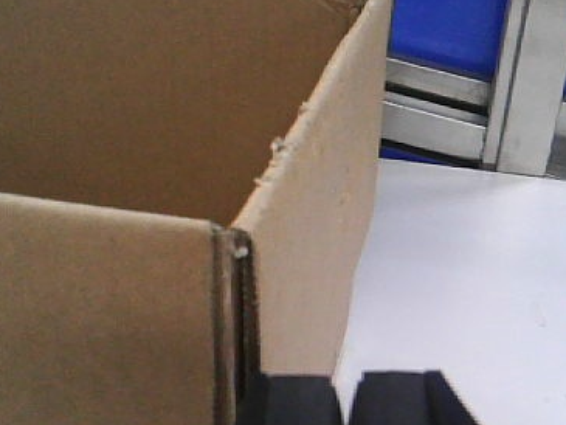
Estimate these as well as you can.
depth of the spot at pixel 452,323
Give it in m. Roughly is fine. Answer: 0.55
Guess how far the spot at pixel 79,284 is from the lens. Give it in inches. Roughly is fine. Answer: 8
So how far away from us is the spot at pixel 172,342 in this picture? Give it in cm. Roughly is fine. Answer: 19
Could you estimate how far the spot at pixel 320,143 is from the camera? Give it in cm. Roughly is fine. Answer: 25
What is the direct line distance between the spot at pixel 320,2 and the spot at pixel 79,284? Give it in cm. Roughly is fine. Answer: 27
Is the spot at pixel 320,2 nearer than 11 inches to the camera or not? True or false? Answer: false
